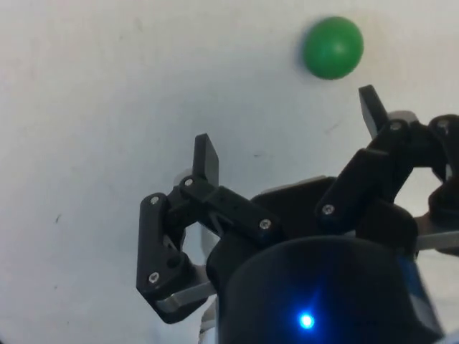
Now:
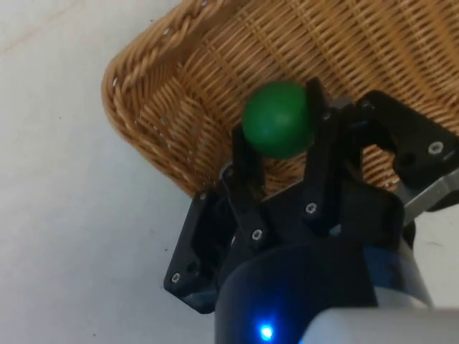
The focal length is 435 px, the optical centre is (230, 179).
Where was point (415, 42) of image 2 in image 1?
out of view
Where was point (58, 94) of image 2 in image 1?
out of view
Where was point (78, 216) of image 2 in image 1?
out of view
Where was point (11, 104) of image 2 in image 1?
out of view
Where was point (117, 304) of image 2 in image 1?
out of view
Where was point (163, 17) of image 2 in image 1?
out of view
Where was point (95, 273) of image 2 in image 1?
out of view
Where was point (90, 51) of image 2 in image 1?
out of view
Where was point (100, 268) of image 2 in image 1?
out of view
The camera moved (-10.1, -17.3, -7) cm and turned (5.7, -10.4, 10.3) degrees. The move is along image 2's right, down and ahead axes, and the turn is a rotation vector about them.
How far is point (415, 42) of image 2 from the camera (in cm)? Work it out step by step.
Match in image 1: out of view, so can't triangulate
Depth by eye ~ 26.9 cm
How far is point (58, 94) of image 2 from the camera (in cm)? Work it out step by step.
Match in image 1: out of view, so can't triangulate
Depth by eye ~ 30.4 cm
